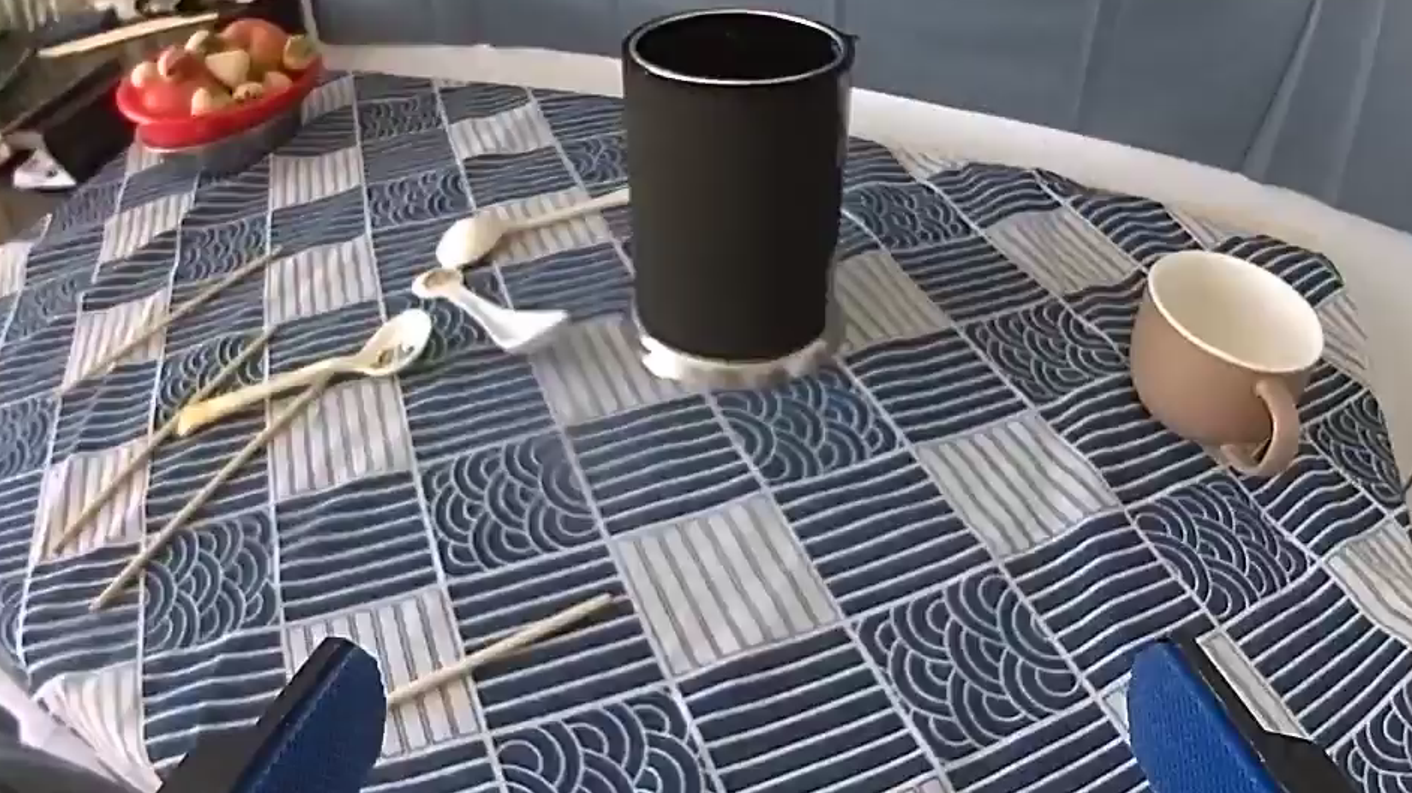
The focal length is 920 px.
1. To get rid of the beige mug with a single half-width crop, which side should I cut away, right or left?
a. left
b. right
b.
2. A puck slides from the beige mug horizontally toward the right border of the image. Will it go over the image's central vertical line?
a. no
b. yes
a.
